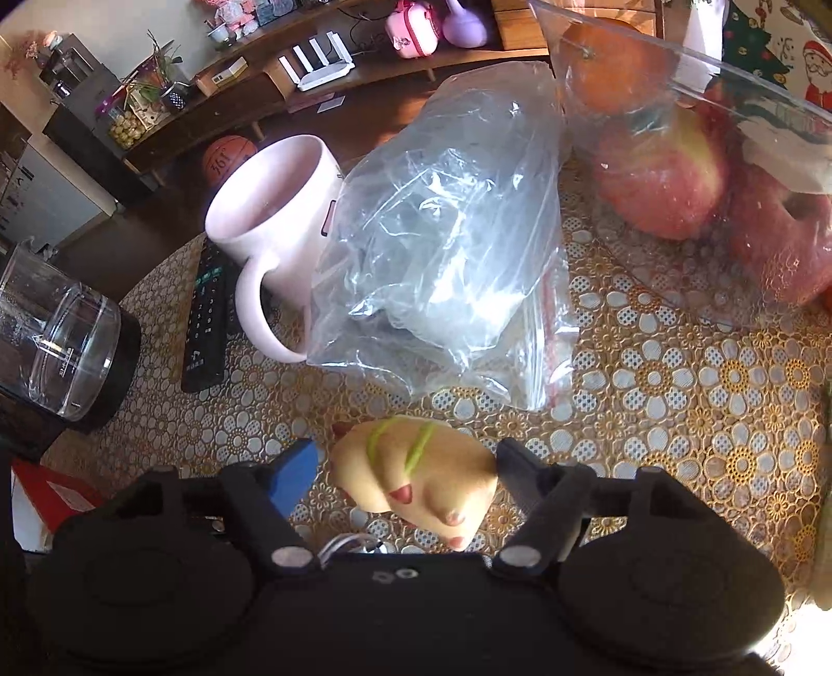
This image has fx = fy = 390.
[request] Estimate the camera's range to the pink mug.
[reply] approx. 0.166 meters
[request] Edge to edge, how wide is the yellow toy?
[reply] approx. 0.038 meters
[request] What's the z-distance of the plastic bag @ (429, 297) from the camera?
[reply] approx. 0.146 meters
[request] how far is the pink mug @ (261, 226) from the yellow toy @ (423, 470) in real life
[reply] approx. 0.130 meters
